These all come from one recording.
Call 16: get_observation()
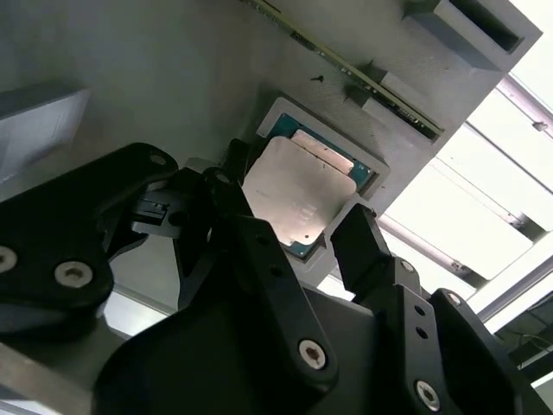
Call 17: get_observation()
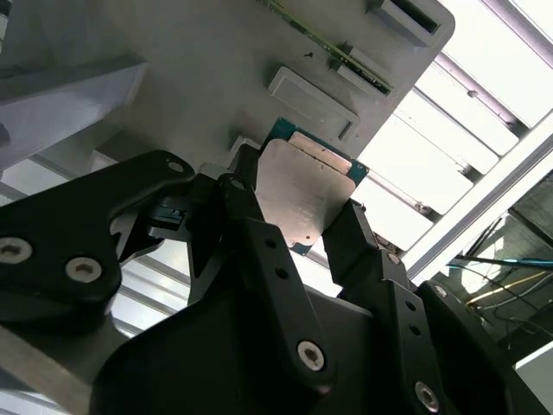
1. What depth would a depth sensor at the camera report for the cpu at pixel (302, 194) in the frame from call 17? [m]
It's roughly 0.148 m from the lens.
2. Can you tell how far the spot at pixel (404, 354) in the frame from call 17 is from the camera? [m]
Depth: 0.074 m.
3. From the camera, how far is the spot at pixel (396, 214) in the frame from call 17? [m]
Roughly 0.257 m.
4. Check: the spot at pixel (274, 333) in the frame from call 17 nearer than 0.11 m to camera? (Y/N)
Y
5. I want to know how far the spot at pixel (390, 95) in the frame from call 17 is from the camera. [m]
Roughly 0.209 m.
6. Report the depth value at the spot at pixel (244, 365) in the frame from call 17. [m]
Roughly 0.065 m from the viewpoint.
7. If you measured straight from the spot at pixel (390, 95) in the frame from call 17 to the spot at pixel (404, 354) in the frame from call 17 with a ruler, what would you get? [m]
~0.173 m
